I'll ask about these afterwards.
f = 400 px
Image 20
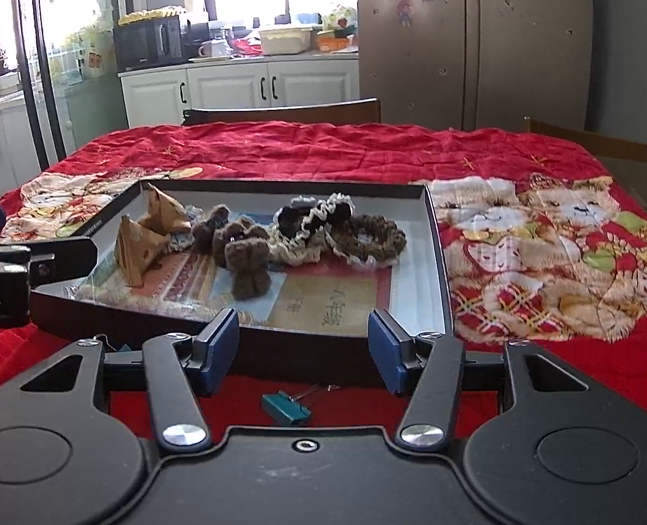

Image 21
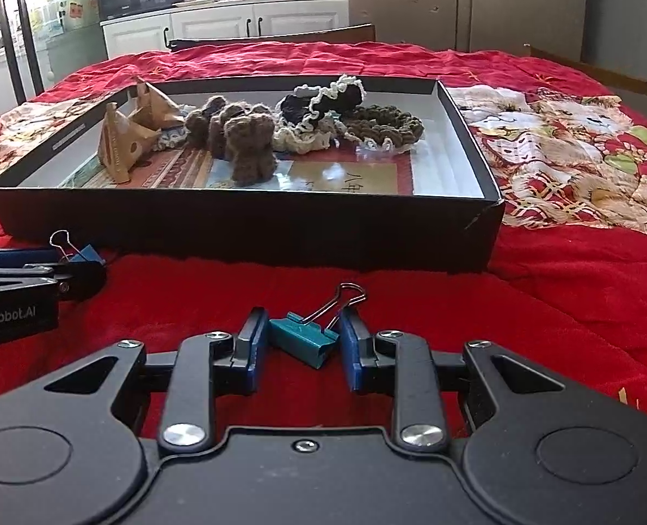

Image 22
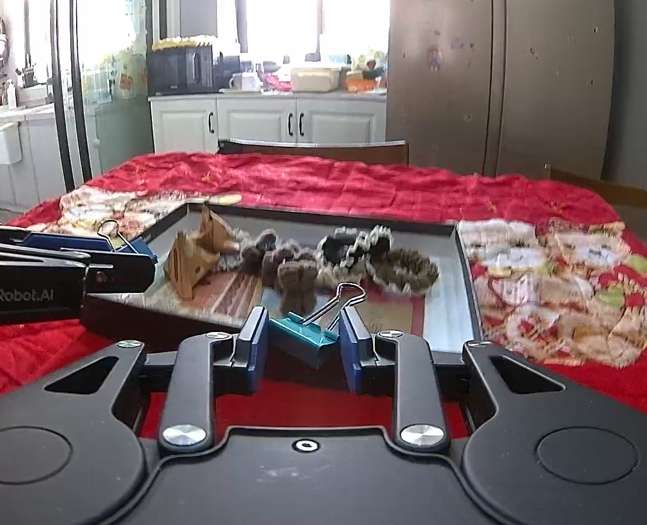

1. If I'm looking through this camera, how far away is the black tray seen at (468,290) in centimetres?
32.0 cm
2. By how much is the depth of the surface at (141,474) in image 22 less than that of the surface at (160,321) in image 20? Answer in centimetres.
18.7 cm
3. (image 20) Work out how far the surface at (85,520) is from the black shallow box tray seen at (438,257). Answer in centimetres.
28.4 cm
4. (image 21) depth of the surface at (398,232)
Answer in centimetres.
18.6 cm
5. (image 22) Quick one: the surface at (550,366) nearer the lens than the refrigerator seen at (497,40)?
Yep
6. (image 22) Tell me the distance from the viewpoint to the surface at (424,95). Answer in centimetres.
138.6 cm
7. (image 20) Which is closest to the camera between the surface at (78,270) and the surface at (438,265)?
The surface at (78,270)
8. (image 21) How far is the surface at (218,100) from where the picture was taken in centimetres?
30.2 cm
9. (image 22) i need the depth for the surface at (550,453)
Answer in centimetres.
5.0 cm
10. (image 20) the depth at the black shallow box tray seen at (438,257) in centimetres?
29.4 cm
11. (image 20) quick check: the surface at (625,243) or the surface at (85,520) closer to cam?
The surface at (85,520)
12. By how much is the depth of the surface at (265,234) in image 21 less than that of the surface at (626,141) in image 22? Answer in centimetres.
98.0 cm
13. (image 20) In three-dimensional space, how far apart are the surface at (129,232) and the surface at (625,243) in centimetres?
47.8 cm
